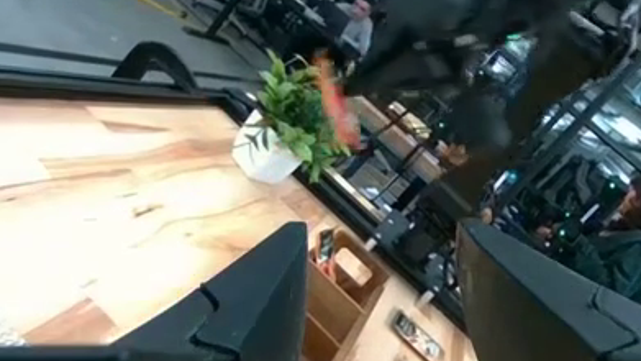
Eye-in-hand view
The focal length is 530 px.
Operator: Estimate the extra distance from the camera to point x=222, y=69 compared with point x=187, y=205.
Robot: Point x=222, y=69 is farther by 304.6cm.
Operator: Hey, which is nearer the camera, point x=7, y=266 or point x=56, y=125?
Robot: Point x=7, y=266, it seems.
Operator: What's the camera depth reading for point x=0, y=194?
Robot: About 35.7cm from the camera.
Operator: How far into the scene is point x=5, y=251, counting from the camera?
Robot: Close to 32.3cm.
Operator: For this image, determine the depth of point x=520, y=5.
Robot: The camera is 34.7cm from point x=520, y=5.
